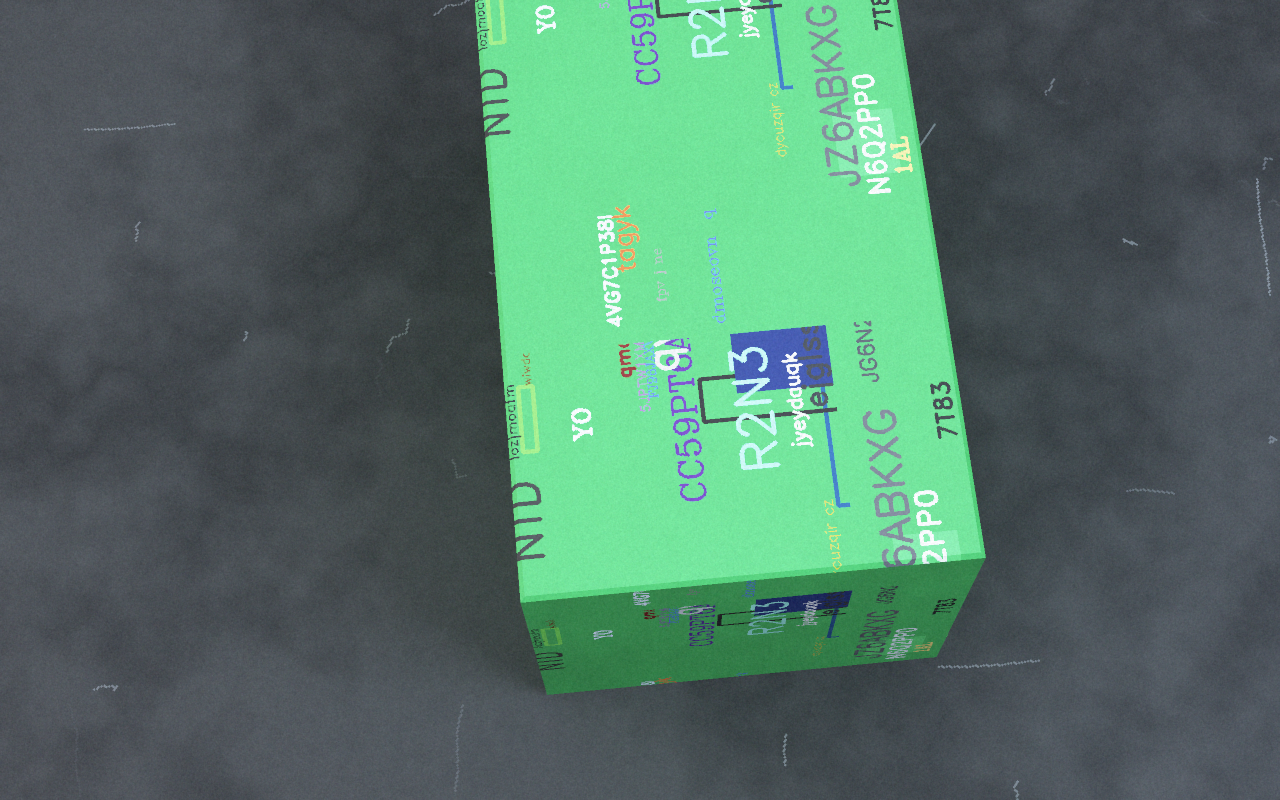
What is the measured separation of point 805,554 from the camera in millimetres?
340

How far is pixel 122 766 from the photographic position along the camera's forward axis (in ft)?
1.320

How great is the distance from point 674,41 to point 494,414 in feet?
0.308

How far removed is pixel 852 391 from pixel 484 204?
0.124 metres

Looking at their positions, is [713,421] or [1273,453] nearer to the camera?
[713,421]

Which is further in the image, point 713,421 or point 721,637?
point 721,637

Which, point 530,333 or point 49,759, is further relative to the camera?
point 49,759

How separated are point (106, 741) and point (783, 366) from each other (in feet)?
0.519

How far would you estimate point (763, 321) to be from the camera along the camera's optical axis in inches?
13.95

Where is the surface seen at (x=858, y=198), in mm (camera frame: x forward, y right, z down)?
(362, 39, -36)

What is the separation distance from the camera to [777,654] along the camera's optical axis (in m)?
0.391

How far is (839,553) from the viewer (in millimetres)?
339

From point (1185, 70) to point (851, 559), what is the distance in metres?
0.173

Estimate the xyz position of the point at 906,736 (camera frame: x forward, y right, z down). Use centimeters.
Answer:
(40.1, 5.2, 6.6)

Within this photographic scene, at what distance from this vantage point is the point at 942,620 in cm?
37.8

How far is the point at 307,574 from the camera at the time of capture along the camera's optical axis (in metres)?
0.415

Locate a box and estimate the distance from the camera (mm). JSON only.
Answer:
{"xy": [721, 340], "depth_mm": 353}

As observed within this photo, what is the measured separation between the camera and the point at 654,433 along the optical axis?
348mm
